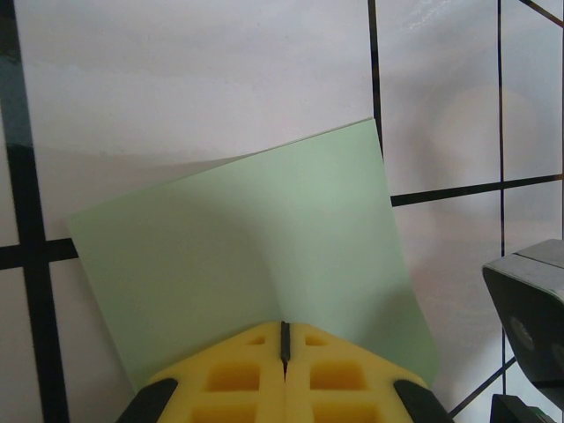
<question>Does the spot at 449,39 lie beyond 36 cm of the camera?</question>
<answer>no</answer>
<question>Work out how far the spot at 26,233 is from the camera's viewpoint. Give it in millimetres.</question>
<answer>62</answer>
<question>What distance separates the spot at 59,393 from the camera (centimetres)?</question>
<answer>6.6</answer>
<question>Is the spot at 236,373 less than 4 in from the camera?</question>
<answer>yes</answer>
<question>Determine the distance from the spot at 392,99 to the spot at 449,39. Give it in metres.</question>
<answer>0.050</answer>
